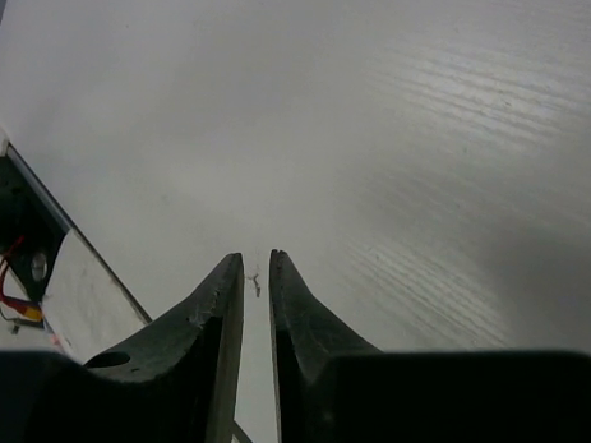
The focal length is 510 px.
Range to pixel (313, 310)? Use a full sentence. The z-distance from the camera to pixel (313, 310) is 9.9 centimetres.
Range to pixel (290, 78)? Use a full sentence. The z-distance from the camera to pixel (290, 78) is 26.5 centimetres.
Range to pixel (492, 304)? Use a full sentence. The z-distance from the camera to pixel (492, 304) is 18.8 centimetres.
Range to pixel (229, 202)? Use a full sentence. The z-distance from the camera to pixel (229, 202) is 29.0 centimetres.
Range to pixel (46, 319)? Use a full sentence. The z-distance from the camera to pixel (46, 319) is 43.9 centimetres.
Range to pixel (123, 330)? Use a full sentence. The z-distance from the camera to pixel (123, 330) is 35.2 centimetres.
